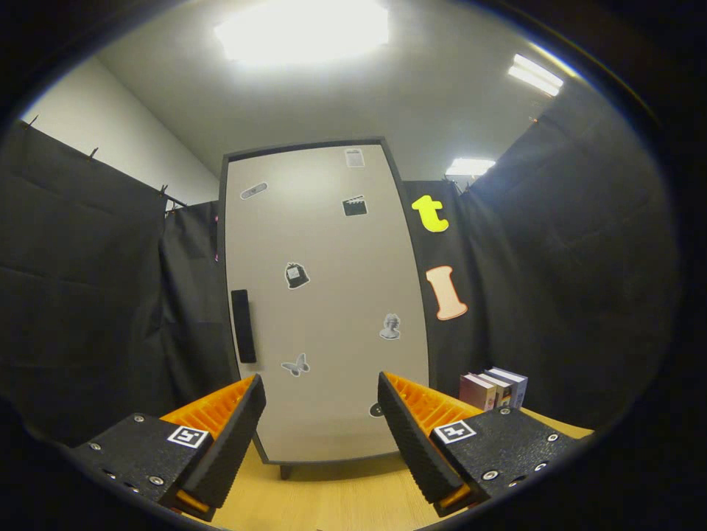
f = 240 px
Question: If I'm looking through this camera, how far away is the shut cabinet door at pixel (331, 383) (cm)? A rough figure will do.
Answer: around 37 cm

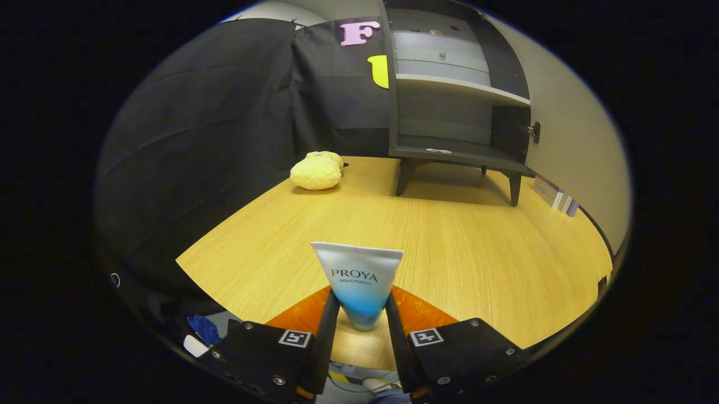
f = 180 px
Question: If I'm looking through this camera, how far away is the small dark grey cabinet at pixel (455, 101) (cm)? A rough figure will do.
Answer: around 45 cm

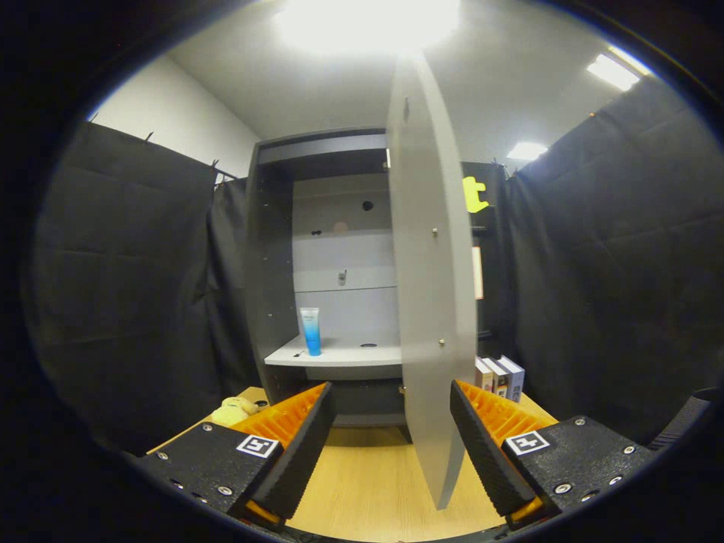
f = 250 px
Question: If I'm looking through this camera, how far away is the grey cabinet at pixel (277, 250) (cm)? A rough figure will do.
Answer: around 72 cm

